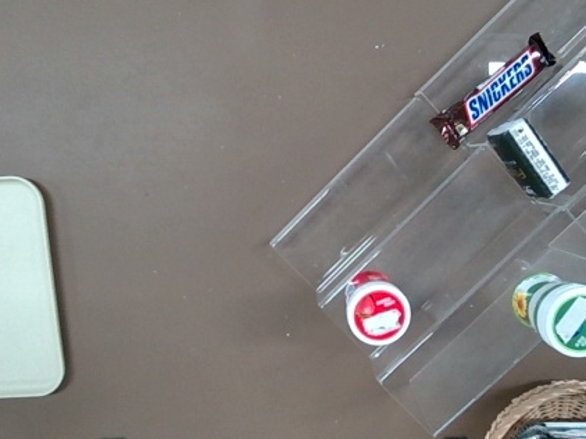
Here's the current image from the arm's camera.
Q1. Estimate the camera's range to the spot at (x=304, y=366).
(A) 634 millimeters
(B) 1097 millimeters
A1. A

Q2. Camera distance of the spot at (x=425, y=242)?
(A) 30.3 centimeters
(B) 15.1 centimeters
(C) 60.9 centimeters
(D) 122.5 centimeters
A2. C

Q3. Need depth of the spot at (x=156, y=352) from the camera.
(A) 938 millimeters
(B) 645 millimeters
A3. B

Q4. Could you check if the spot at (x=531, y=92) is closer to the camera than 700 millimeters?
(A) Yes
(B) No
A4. A

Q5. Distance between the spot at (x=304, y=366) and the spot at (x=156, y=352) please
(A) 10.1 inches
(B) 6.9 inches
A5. B

